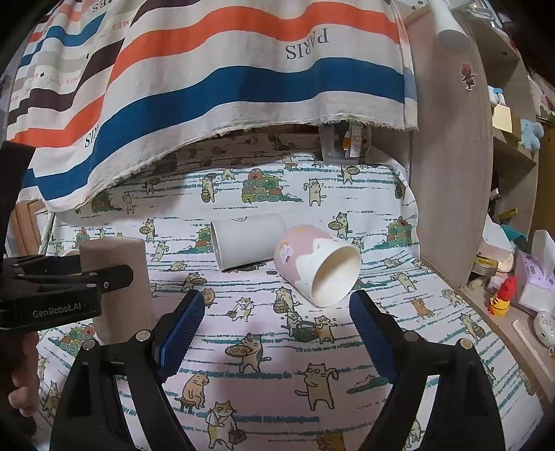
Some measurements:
The distance from the camera to the spot at pixel <327, 316> comes out to 23.3 cm.
From the viewpoint of this photo, the spot at pixel <374, 203> is 38.6 cm away.
Seen from the camera, the spot at pixel <263, 271> lies at a depth of 32.7 cm.
Looking at the spot at pixel <252, 172> and the spot at pixel <346, 98>, the camera sits closer to the spot at pixel <346, 98>.
From where the picture was taken, the spot at pixel <144, 225> is about 39.3 cm away.
The estimated depth of the spot at pixel <428, 316> from the camera is 20.3 cm.
